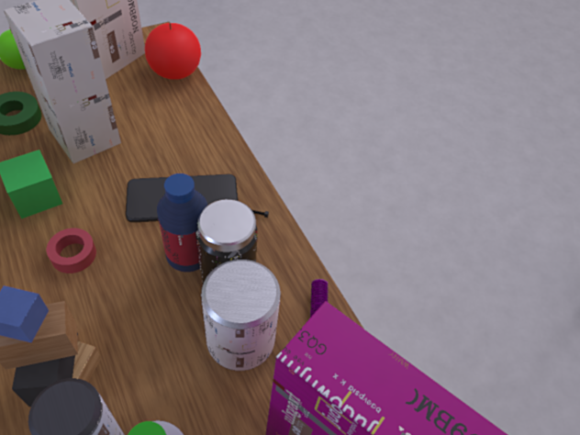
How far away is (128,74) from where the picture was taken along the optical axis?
84.6 cm

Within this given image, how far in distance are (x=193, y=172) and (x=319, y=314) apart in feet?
1.30

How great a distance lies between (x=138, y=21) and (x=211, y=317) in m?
0.54

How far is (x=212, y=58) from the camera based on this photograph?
2288 mm

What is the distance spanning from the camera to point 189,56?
0.80 meters

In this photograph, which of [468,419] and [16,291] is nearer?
[468,419]

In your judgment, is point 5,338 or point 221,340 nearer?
point 5,338

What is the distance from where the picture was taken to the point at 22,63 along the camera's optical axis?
31.86 inches

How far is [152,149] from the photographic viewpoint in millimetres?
758

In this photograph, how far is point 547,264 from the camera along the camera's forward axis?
1784 mm

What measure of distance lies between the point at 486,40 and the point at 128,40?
2111 mm

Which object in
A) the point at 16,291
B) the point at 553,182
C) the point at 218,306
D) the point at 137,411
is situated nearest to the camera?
the point at 16,291

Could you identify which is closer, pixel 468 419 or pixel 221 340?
pixel 468 419

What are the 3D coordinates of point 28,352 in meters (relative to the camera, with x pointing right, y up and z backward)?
(-0.225, -0.117, -0.469)

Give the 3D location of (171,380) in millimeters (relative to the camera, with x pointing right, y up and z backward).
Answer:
(-124, -170, -567)

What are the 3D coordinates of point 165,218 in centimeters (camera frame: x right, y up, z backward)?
(-13.1, -0.1, -57.3)

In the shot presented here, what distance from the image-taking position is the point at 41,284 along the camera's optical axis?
2.040 feet

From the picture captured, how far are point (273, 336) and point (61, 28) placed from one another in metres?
0.41

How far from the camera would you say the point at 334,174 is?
1949 millimetres

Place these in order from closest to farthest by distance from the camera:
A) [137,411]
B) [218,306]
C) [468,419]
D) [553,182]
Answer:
1. [468,419]
2. [218,306]
3. [137,411]
4. [553,182]

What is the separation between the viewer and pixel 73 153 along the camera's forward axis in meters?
0.72

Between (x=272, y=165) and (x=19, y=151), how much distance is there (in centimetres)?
125.7

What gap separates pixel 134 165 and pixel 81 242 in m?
0.14
